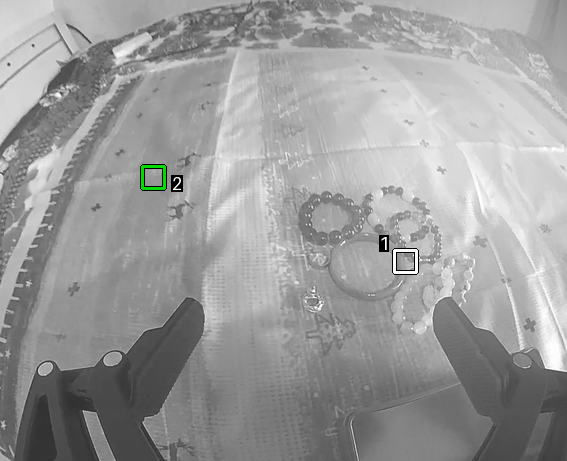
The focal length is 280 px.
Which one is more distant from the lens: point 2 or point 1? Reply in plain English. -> Point 2 is deeper.
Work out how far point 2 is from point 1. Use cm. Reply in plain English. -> 31.8 cm
